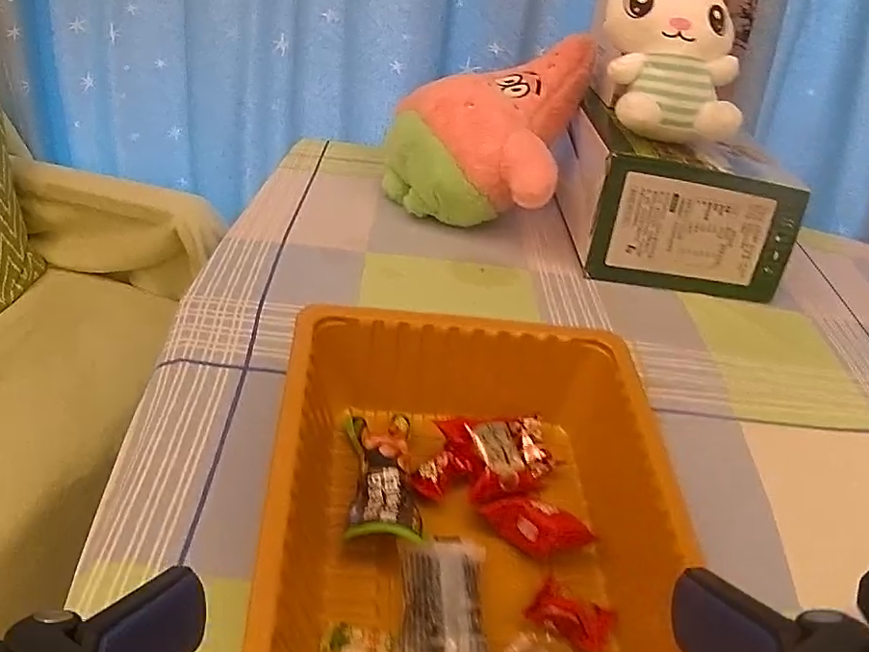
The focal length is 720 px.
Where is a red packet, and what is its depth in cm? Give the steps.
Pixel: (537, 525)
Endpoints: (479, 504), (582, 548)
Span in pixels = sqrt((582 - 479)^2 + (548 - 504)^2) = 112 px
Actual span ≈ 6.5 cm
Depth = focal length * actual span / span in pixels = 720 * 6.5 / 112 = 41.8 cm
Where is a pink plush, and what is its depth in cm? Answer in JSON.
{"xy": [489, 128], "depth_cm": 63.6}
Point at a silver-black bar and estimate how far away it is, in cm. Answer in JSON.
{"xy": [441, 610], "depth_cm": 34.7}
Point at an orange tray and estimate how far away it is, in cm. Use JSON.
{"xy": [460, 340], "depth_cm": 46.3}
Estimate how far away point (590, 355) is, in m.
0.472
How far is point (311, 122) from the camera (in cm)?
105.1
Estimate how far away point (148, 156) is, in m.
1.214
